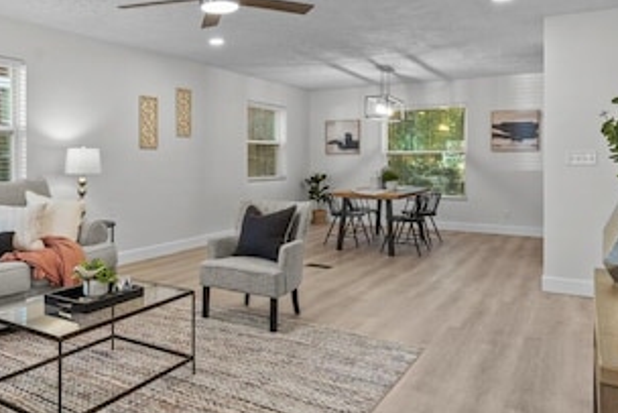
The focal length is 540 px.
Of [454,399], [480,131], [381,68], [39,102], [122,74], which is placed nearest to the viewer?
[454,399]

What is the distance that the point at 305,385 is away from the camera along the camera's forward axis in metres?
3.16

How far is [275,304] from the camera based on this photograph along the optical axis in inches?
157

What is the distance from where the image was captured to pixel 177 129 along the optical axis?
7044 millimetres

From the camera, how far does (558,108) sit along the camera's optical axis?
18.0 ft

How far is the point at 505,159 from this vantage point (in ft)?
31.9

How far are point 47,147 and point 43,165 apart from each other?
199 mm

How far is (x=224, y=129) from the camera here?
8.11 m

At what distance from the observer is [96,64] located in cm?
565

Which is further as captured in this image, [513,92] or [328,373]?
[513,92]

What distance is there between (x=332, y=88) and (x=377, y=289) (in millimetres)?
5867

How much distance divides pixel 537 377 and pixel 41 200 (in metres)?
3.59

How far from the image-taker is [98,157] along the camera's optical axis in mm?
5164

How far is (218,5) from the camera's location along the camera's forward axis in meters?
3.25

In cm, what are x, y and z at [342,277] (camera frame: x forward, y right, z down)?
(595, 27, 71)

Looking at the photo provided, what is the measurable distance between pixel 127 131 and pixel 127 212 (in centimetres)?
98

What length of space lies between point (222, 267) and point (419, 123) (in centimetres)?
691

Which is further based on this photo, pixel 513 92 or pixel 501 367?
pixel 513 92

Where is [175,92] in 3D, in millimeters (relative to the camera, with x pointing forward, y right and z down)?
(6947, -1799, -1524)

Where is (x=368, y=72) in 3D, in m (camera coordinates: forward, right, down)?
(8.74, 0.84, -2.12)

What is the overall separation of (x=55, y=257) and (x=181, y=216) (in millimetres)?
3473

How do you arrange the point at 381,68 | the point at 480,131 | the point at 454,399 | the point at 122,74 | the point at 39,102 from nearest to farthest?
1. the point at 454,399
2. the point at 39,102
3. the point at 122,74
4. the point at 381,68
5. the point at 480,131

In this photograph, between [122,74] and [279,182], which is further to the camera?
[279,182]
